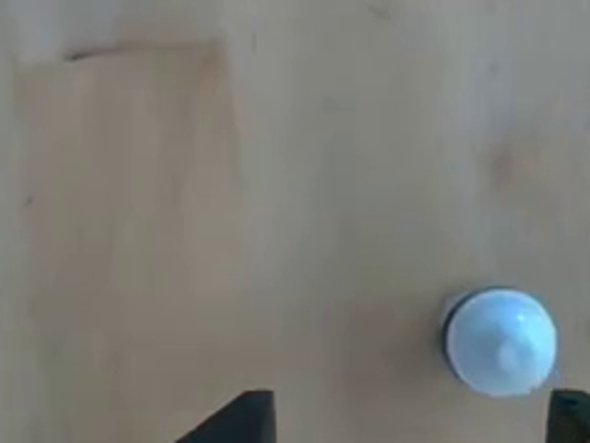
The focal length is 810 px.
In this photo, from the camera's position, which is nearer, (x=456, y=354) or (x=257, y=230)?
(x=456, y=354)

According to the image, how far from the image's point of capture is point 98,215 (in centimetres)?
17.3

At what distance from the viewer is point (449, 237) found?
0.539ft

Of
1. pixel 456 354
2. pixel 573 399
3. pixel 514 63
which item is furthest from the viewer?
pixel 514 63

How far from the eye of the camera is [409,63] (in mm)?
168

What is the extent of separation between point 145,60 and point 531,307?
0.094 m

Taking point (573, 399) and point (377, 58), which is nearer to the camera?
point (573, 399)

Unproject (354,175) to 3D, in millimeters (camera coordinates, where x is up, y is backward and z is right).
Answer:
(9, -167, 12)

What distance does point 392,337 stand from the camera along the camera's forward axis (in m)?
0.164

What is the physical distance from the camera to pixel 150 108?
17.3 centimetres

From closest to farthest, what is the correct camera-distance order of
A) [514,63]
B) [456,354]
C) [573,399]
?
[573,399]
[456,354]
[514,63]

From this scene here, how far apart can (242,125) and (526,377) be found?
0.255ft

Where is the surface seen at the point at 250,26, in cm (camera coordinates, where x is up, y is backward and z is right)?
(4.0, -17.2, -0.9)

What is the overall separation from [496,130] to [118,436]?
101 millimetres

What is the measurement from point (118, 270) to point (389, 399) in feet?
0.204

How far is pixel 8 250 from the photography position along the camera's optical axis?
174 mm

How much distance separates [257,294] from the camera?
0.168 meters

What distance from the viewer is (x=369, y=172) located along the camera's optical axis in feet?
0.548

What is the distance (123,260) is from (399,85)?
6.7 centimetres

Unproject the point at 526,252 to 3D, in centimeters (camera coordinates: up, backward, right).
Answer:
(-0.6, -16.2, 4.7)

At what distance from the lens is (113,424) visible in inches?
6.67

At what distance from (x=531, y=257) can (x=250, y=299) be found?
5.8 cm

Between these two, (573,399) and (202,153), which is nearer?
(573,399)
